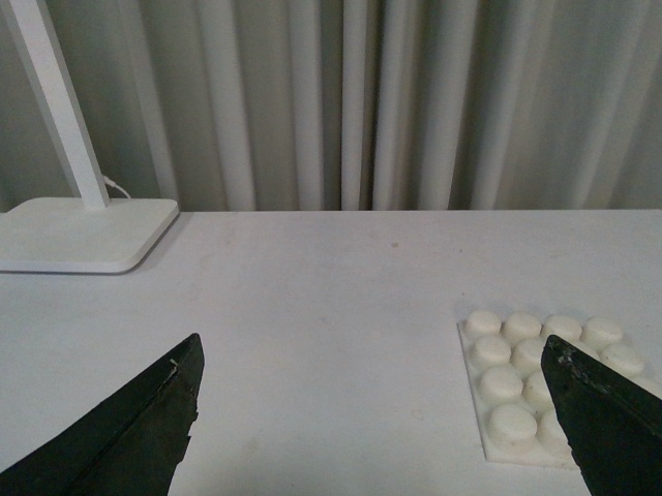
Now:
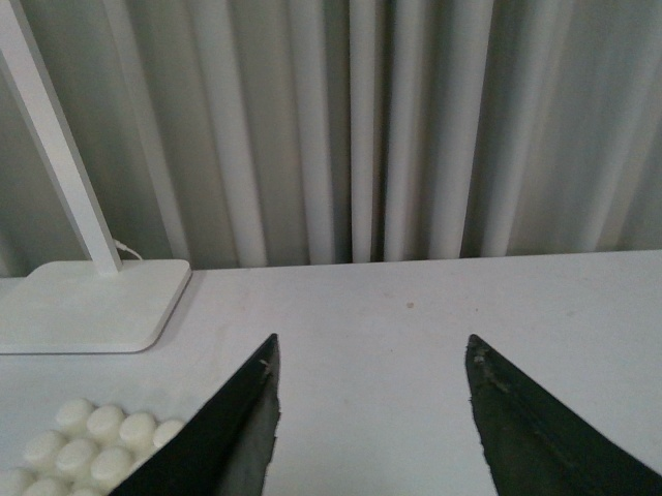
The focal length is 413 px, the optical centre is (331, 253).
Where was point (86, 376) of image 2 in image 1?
[66, 292]
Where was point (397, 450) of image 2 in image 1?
[371, 359]
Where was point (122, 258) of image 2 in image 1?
[111, 196]
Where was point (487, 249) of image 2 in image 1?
[475, 202]
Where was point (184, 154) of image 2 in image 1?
[176, 92]
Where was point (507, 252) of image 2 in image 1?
[495, 206]
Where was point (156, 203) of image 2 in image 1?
[147, 142]
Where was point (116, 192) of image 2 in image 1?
[107, 131]
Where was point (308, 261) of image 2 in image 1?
[297, 212]
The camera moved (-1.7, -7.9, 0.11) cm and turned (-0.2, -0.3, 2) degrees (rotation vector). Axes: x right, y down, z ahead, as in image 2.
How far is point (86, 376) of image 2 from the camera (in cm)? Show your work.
Match in image 1: (66, 292)
Lens distortion: small
Without the rotation = (66, 292) rotated by (0.2, 0.3, -2) degrees = (71, 300)
Shift in y = 300 − 376 = -76 px
Pixels from centre = 300 − 253 = 47 px
Depth = (focal length × move down − pixels from centre × move ahead) ÷ shift = (413 × (-7.9) − 47 × 0.11) ÷ (-76) = (-3262.7 − 5.17) ÷ (-76) = -3267.87 ÷ (-76) = 43.0 cm
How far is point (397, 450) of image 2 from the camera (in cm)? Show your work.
Match in image 1: (371, 359)
Lens distortion: small
Without the rotation = (371, 359) rotated by (0.2, 0.3, -2) degrees = (377, 356)
Shift in y = 356 − 450 = -94 px
Pixels from centre = 356 − 253 = 103 px
Depth = (focal length × move down − pixels from centre × move ahead) ÷ shift = (413 × (-7.9) − 103 × 0.11) ÷ (-94) = (-3262.7 − 11.33) ÷ (-94) = -3274.03 ÷ (-94) = 34.8 cm
